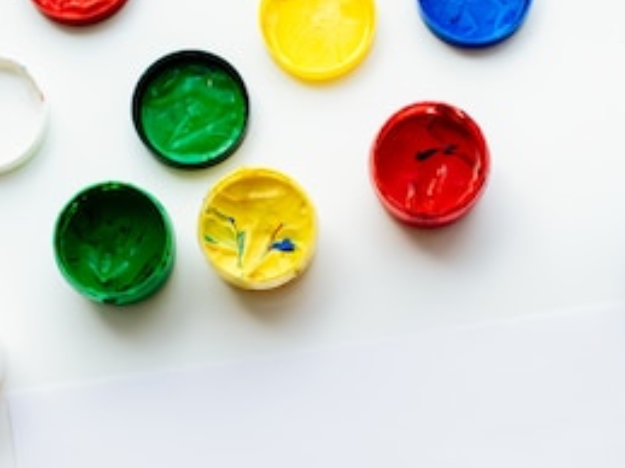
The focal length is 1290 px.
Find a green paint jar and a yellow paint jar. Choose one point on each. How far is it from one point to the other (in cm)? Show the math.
Green paint jar: pixel (114, 244), depth ≈ 59.9 cm
Yellow paint jar: pixel (256, 227), depth ≈ 59.2 cm
Difference across the image ≈ 6.7 cm
Depth difference = 59.9 - 59.2 = 0.7 cm
Distance = √(difference across the image² + depth difference²) = √(6.7² + 0.7²) = 6.7 cm
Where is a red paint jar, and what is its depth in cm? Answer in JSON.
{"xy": [430, 165], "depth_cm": 59.6}
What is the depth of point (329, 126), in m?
0.61
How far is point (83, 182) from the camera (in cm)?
60.7
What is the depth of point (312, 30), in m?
0.61
